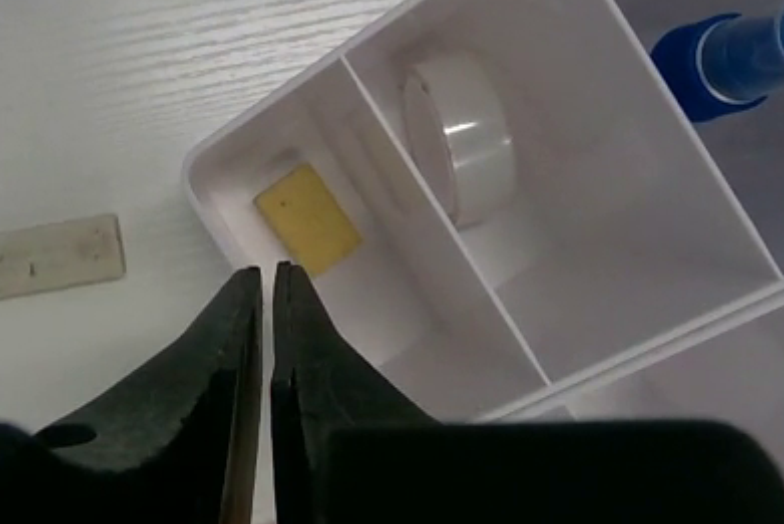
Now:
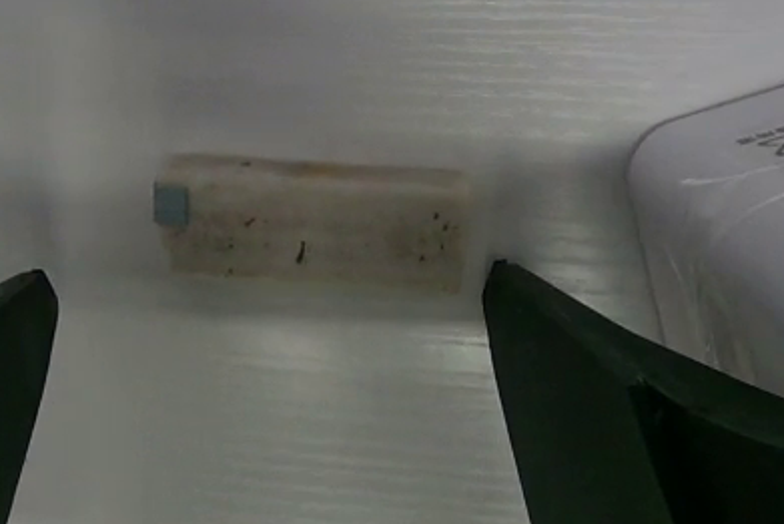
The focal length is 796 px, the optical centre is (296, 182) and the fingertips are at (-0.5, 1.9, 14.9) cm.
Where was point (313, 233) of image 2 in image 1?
[35, 257]
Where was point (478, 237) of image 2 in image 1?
[125, 241]
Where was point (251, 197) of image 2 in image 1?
out of view
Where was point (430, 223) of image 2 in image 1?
[94, 236]
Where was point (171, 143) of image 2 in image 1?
out of view
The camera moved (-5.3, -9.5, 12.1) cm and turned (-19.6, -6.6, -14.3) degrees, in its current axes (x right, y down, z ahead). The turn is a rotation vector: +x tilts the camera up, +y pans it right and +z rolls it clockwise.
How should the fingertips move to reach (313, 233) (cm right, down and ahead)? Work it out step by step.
Same point in image 1: (35, 257)
Lens distortion: small
With the camera's turn undone = (35, 257) rotated by (19.6, 6.6, 14.3) degrees = (149, -72)
Shift in y = -72 - 233 = -305 px
Pixels from centre = -72 - 182 = -254 px
Depth = (focal length * move down - pixels from centre * move ahead) / shift = (796 * (-9.5) - (-254) * 12.1) / (-305) = (-7562 - (-3073.4)) / (-305) = -4488.6 / (-305) = 14.7 cm
Right of the camera = (x - centre x) * depth / focal length = (313 - 296) * 14.7 / 796 = 0.3 cm
Down from the camera = (y - centre y) * depth / focal length = (233 - 182) * 14.7 / 796 = 0.9 cm
Offset = (right, down, depth) - fingertips = (0.3, 0.9, 14.7) - (-0.5, 1.9, 14.9) = (0.8, -1.0, -0.2) cm
If I closed now, would that point be between the fingertips? maybe
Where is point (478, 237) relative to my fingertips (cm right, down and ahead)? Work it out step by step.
Same point in image 1: (125, 241)
Lens distortion: small
With the camera's turn undone = (125, 241) rotated by (19.6, 6.6, 14.3) degrees = (239, -67)
Shift in y = -67 - 237 = -304 px
Pixels from centre = -67 - 182 = -249 px
Depth = (focal length * move down - pixels from centre * move ahead) / shift = (796 * (-9.5) - (-249) * 12.1) / (-304) = (-7562 - (-3012.9)) / (-304) = -4549.1 / (-304) = 15.0 cm
Right of the camera = (x - centre x) * depth / focal length = (478 - 296) * 15.0 / 796 = 3.4 cm
Down from the camera = (y - centre y) * depth / focal length = (237 - 182) * 15.0 / 796 = 1.0 cm
Offset = (right, down, depth) - fingertips = (3.4, 1.0, 15.0) - (-0.5, 1.9, 14.9) = (3.9, -0.9, 0.1) cm
If I closed now, would that point be between the fingertips? maybe
